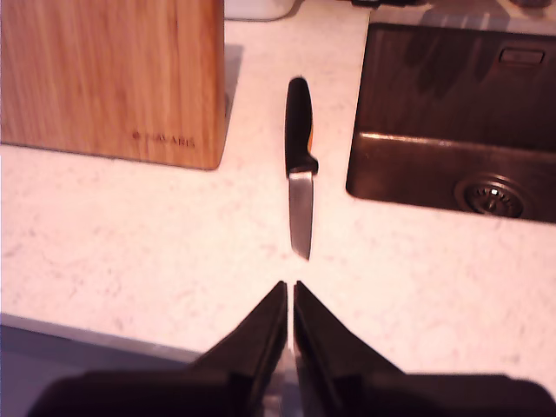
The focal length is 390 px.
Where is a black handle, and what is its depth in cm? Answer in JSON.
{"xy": [300, 161], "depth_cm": 29.9}
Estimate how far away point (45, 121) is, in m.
0.312
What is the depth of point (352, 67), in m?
0.431
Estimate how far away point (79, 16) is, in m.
0.271
